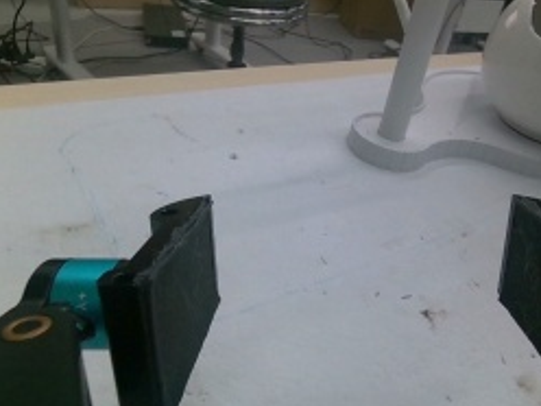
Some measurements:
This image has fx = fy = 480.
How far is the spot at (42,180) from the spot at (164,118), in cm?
About 9.6 cm, straight-line.
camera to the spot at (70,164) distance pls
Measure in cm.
It's about 28.1 cm away.
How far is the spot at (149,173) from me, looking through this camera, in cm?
Depth: 28.5 cm.
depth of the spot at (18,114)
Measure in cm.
It's 31.7 cm away.
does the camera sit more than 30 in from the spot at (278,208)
No.
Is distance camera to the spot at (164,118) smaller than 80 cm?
Yes.
